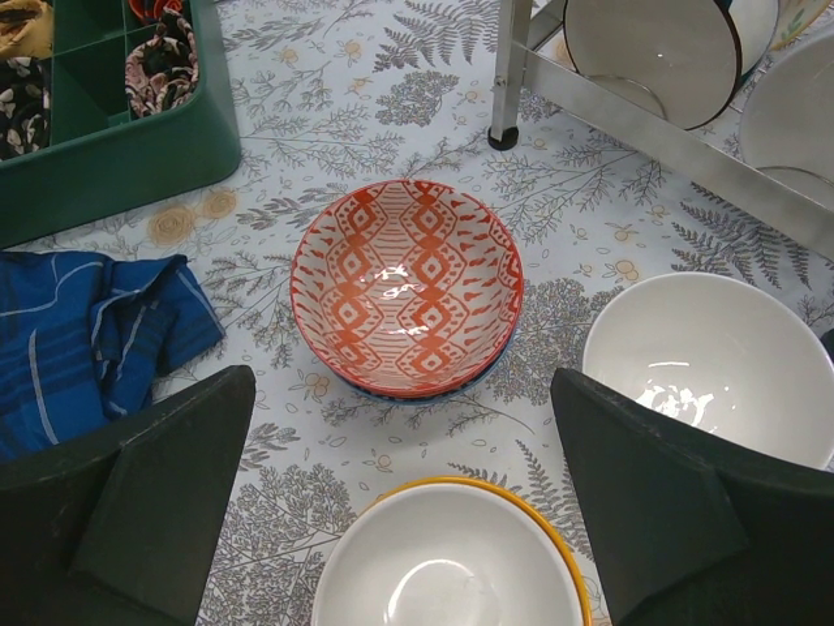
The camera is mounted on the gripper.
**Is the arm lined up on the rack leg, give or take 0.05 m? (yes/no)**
No

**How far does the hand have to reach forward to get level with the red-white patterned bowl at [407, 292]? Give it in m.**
About 0.125 m

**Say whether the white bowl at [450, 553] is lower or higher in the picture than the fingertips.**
Lower

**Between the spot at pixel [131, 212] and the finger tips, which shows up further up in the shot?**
The spot at pixel [131, 212]

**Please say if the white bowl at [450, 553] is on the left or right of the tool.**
Right

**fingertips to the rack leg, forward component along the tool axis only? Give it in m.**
About 0.265 m

